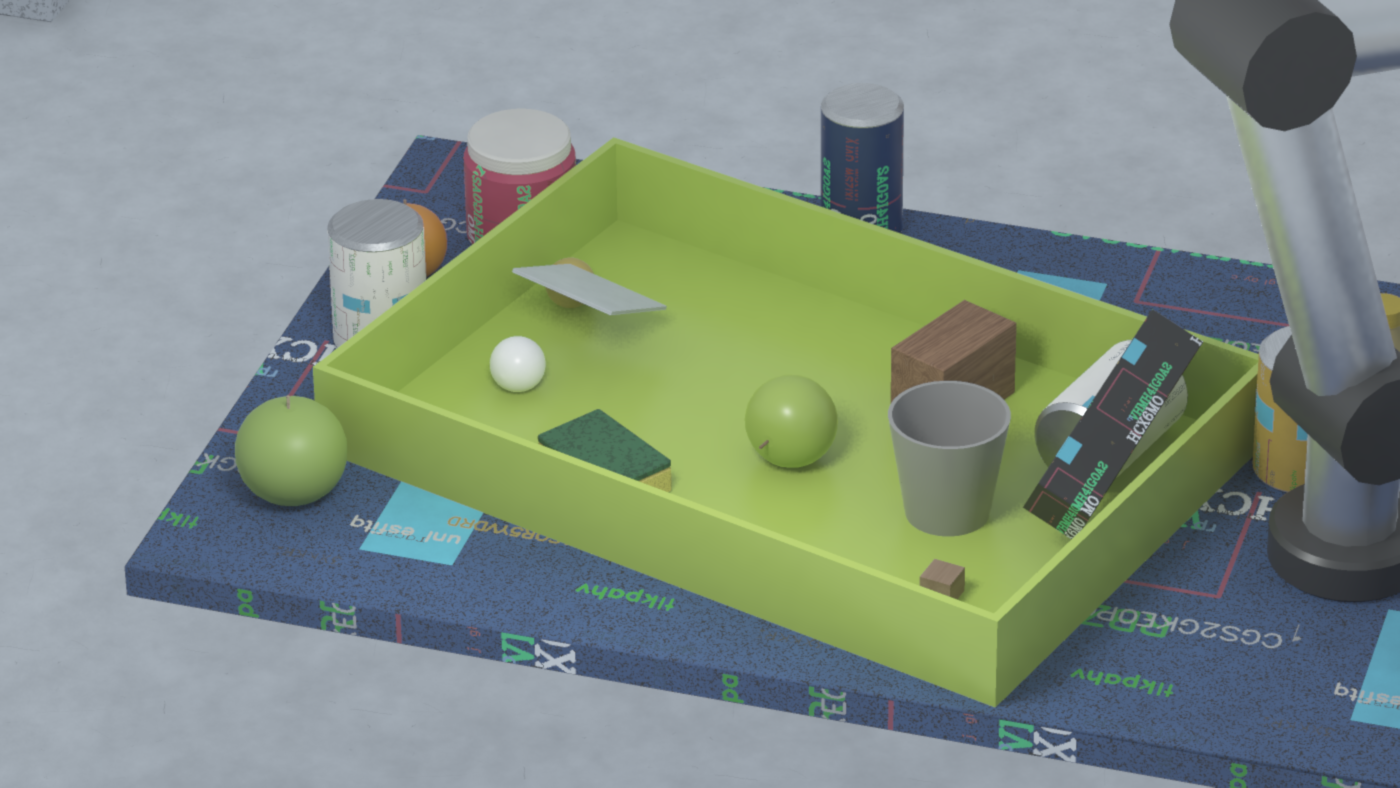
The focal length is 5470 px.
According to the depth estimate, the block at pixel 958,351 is 13.6 feet from the camera.
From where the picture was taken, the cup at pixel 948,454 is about 13.1 feet away.
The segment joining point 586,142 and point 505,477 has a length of 7.1 feet.
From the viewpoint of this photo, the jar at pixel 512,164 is 14.2 feet away.
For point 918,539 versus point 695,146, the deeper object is point 695,146.
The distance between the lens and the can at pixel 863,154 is 14.2 feet.
